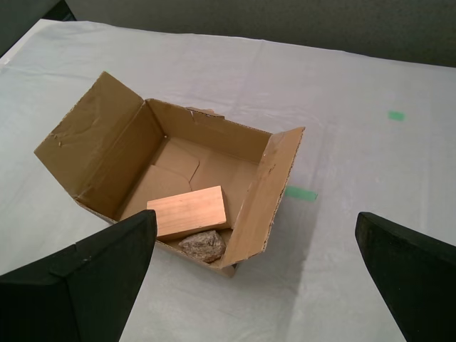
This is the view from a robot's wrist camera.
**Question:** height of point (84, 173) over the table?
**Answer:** 11.3 centimetres

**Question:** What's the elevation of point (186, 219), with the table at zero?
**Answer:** 4.3 centimetres

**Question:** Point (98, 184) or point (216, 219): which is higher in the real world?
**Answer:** point (98, 184)

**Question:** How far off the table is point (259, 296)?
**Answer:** 0.0 centimetres

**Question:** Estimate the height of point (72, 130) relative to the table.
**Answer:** 15.8 centimetres

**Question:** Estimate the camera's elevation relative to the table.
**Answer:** 43.4 centimetres

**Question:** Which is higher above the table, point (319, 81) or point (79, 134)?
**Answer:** point (79, 134)

